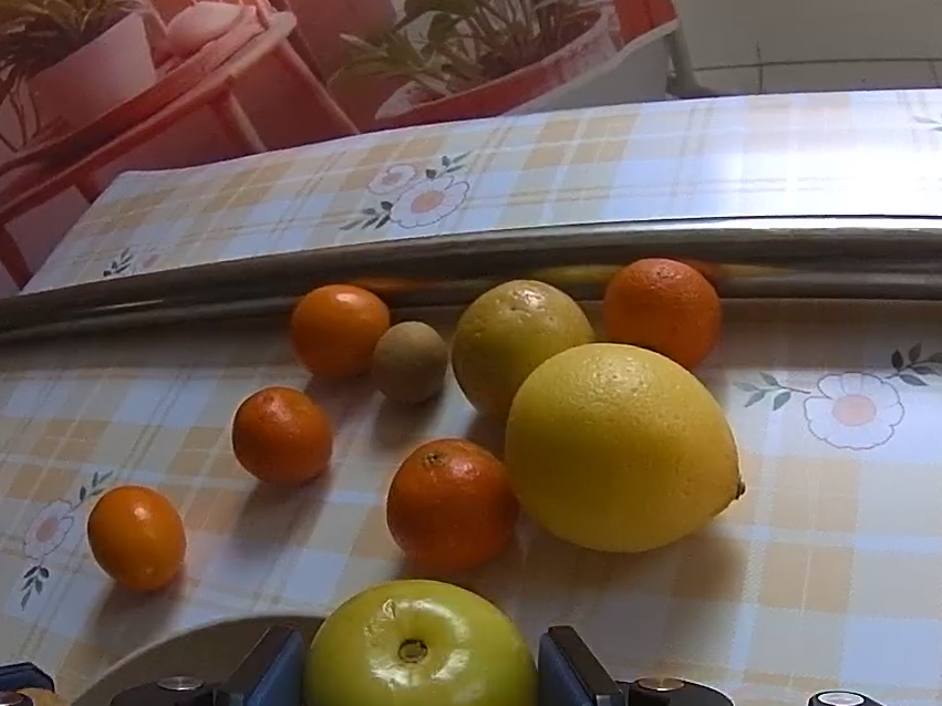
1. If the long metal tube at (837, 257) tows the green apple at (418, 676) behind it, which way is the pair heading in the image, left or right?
Right
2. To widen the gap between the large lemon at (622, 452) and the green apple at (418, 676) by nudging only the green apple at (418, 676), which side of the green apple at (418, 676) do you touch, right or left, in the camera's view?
Right
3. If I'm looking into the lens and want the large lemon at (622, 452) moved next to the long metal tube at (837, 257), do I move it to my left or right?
Left
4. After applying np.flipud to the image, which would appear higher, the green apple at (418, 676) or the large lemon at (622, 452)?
The green apple
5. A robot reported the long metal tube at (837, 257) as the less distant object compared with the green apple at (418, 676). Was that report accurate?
No
